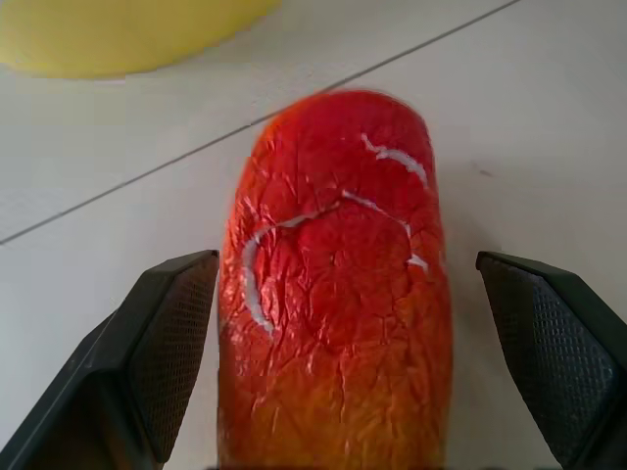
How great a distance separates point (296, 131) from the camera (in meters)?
0.09

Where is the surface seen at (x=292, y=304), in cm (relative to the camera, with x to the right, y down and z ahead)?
(-0.4, 1.2, 7.1)

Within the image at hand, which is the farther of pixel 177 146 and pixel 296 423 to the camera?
pixel 177 146

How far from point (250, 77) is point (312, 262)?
11.0 centimetres

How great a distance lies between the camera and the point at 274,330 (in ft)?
0.23

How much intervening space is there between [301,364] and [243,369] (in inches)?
0.42

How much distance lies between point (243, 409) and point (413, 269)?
0.131 ft

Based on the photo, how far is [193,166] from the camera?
0.14m

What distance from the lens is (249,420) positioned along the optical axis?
0.07 meters

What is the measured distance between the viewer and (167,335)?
6.9cm

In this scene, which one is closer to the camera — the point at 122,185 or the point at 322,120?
the point at 322,120

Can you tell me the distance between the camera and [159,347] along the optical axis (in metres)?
0.07

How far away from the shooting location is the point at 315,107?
89 millimetres

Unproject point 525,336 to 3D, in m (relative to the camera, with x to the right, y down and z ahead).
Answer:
(0.043, 0.020, 0.078)

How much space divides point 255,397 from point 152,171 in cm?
10.5

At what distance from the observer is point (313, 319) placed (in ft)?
0.23

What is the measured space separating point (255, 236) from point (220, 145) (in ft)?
0.26

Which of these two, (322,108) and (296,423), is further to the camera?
(322,108)

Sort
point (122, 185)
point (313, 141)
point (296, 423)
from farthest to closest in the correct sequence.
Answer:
point (122, 185)
point (313, 141)
point (296, 423)

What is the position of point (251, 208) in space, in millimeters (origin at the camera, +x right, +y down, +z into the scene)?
(-13, -6, 80)

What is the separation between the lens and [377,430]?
0.06 metres

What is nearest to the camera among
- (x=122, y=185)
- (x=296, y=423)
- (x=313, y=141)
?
(x=296, y=423)
